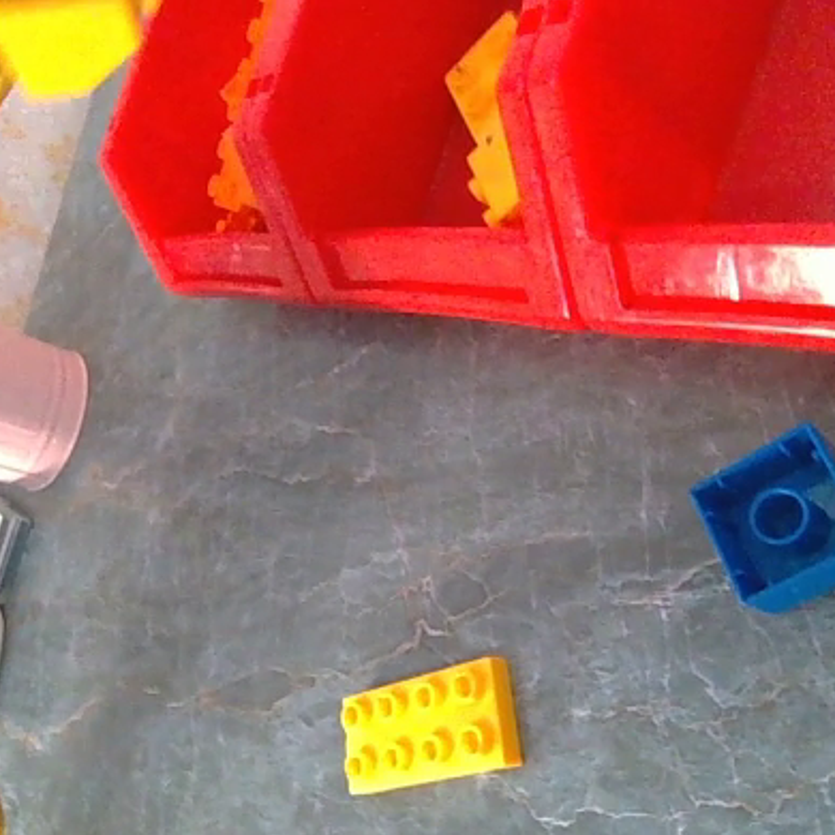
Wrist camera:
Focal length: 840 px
Taking the yellow block at (444, 724) as reference, the small blue brick at (791, 525) appears on the right side in the photo.
The way the yellow block at (444, 724) must go, vertically in the frame, to land at the small blue brick at (791, 525) is up.
